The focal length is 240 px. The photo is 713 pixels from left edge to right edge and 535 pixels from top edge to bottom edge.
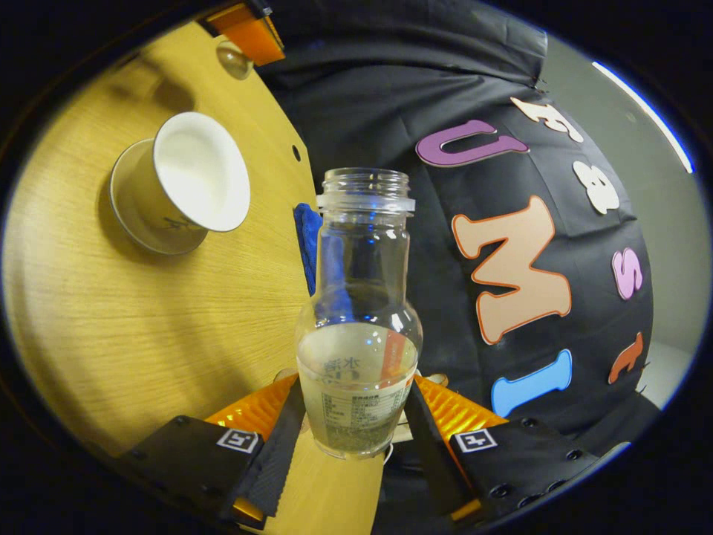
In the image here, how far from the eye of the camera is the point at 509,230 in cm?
54.8

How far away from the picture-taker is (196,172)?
0.142 m

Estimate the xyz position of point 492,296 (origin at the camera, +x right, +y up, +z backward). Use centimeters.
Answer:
(35.2, -8.4, -54.1)

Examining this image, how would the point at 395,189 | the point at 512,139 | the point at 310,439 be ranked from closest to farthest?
1. the point at 395,189
2. the point at 310,439
3. the point at 512,139

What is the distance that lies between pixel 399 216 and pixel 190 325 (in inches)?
6.85

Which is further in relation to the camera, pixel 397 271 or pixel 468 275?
pixel 468 275

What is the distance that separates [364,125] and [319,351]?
838 mm

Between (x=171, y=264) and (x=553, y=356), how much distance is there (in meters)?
0.840

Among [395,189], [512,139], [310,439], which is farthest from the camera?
[512,139]

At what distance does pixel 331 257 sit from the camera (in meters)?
0.094

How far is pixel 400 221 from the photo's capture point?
0.093m

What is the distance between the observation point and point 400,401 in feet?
0.328

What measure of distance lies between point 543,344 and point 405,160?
0.734 m

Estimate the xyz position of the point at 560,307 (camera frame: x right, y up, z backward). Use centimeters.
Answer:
(58.1, -12.5, -48.3)

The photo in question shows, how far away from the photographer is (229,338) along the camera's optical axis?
188mm

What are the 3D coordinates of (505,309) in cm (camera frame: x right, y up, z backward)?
(38.9, -12.2, -52.8)

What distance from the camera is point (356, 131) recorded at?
2.254 feet

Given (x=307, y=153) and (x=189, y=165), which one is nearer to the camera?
(x=189, y=165)

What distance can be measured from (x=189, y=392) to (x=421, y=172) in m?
0.726

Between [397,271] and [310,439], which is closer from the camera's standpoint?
[397,271]

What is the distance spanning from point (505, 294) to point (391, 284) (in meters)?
0.581

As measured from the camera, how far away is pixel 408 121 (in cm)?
65.5

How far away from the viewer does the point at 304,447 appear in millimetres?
214
